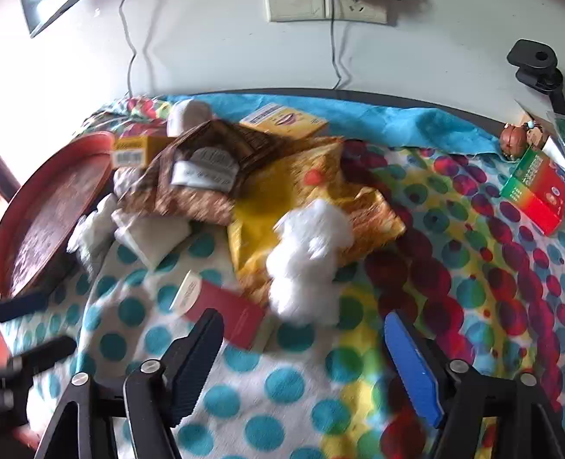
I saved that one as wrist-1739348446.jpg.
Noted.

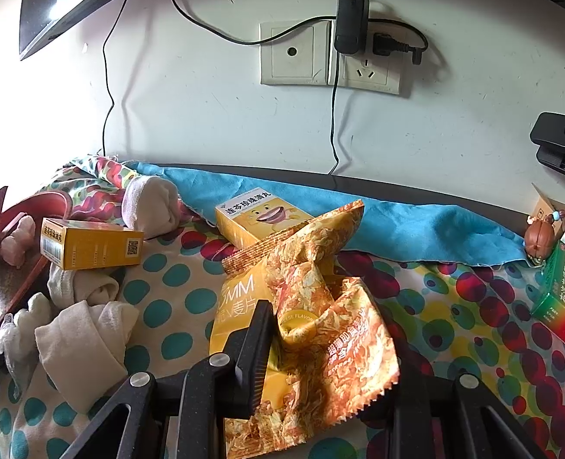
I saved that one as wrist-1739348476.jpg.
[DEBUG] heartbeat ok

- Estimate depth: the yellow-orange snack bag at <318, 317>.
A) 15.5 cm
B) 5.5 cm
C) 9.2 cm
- C
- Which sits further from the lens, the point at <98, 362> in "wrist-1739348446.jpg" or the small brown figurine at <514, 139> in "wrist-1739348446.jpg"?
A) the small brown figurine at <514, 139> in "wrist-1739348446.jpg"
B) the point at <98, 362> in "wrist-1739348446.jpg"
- A
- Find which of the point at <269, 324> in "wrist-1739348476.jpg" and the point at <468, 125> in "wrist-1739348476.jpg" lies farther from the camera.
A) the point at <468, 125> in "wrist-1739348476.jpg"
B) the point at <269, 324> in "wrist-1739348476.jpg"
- A
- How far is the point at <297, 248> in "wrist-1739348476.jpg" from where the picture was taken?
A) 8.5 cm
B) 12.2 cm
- B
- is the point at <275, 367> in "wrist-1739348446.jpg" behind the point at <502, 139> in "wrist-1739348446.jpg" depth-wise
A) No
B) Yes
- A
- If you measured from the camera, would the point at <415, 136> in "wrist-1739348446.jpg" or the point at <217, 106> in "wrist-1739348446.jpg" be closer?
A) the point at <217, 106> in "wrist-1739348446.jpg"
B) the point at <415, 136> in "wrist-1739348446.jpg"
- B
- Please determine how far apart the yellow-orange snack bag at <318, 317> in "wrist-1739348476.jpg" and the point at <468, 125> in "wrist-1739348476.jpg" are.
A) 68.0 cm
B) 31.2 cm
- B
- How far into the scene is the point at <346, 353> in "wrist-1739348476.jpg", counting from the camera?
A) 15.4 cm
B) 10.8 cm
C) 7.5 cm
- C
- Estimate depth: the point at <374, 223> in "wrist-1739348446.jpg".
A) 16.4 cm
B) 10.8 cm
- A
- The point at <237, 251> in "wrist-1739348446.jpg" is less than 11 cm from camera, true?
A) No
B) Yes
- A
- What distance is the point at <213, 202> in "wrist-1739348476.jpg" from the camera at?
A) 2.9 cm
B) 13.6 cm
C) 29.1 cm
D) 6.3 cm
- C
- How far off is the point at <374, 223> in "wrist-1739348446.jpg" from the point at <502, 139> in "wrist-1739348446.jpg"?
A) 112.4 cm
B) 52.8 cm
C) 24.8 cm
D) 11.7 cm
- C
